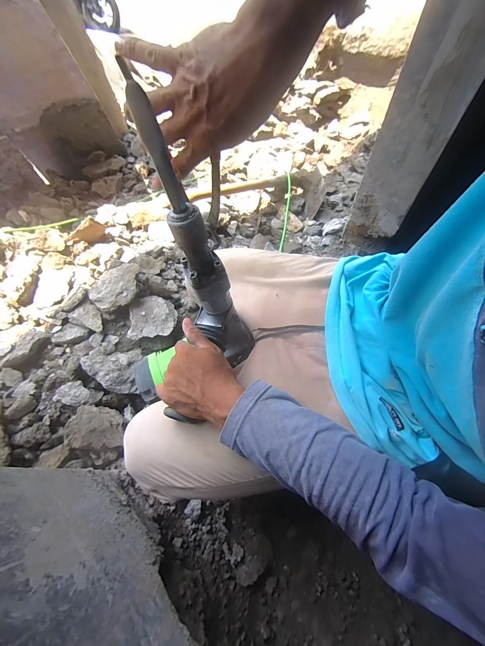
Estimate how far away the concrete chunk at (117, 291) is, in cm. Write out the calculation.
Opposite edges: (88, 291), (138, 291)
True size ≈ 12.5 cm
Size in the image = 138 - 88 = 50 px
Focal length ≈ 260 px
Depth = focal length × true size / size in the image = 260 × 12.5 / 50 = 65.0 cm
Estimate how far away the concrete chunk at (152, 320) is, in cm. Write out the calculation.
Opposite edges: (129, 318), (177, 318)
True size ≈ 12.0 cm
Size in the image = 177 - 129 = 48 px
Depth = focal length × true size / size in the image = 260 × 12.0 / 48 = 65.0 cm
